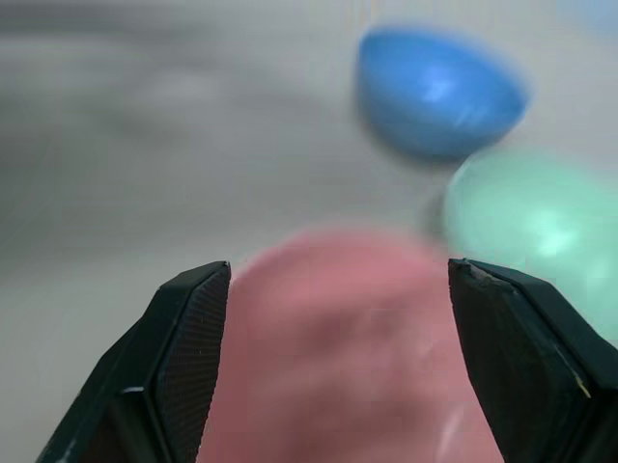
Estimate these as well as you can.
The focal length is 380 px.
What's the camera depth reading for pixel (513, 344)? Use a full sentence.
From the viewpoint of this photo, pixel (513, 344) is 6.9 cm away.
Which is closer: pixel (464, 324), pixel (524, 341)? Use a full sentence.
Measured from the camera, the closer of pixel (464, 324) and pixel (524, 341) is pixel (524, 341).
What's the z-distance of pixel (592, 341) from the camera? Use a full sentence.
In this image, the depth of pixel (592, 341) is roughly 6.1 cm.
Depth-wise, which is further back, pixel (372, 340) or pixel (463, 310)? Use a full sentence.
Of pixel (372, 340) and pixel (463, 310), the camera is farther from pixel (372, 340).
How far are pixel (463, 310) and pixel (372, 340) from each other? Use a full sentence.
Going straight from pixel (463, 310) to pixel (372, 340) covers 8.3 cm.
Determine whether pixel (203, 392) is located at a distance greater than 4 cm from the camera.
Yes
